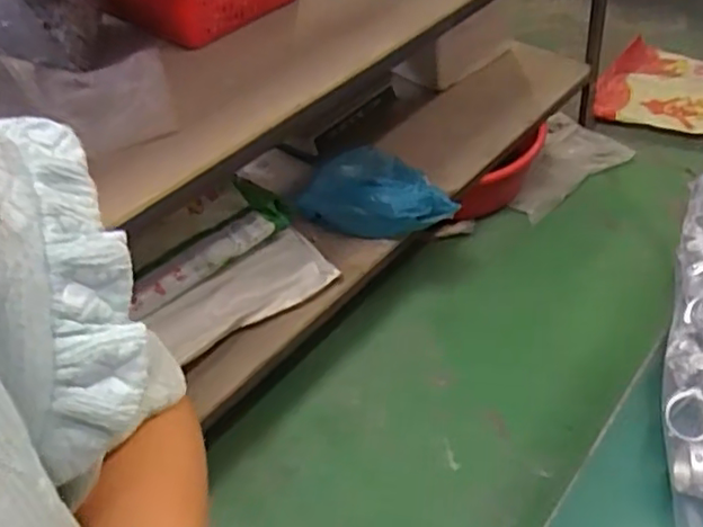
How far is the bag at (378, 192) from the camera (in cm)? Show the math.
Opposite edges: (326, 162), (450, 219)
Actual span ≈ 25.6 cm
Span in the image = √((450 − 326)² + (219 − 162)²) = 136 px
Focal length ≈ 680 px
Depth = focal length × actual span ÷ span in the image = 680 × 25.6 ÷ 136 = 128.0 cm
